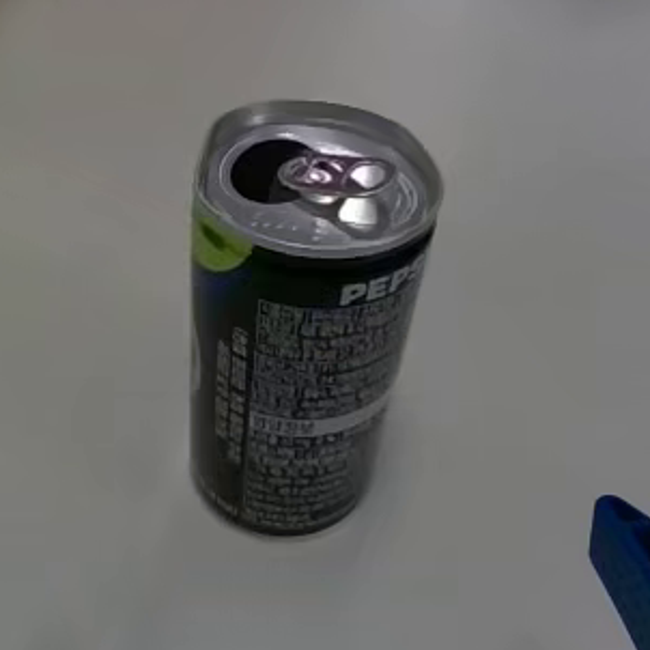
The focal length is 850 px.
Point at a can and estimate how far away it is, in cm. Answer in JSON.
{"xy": [308, 259], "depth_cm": 16.1}
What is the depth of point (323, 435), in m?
0.198
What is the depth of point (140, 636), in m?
0.207
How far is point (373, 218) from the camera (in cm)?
16.7
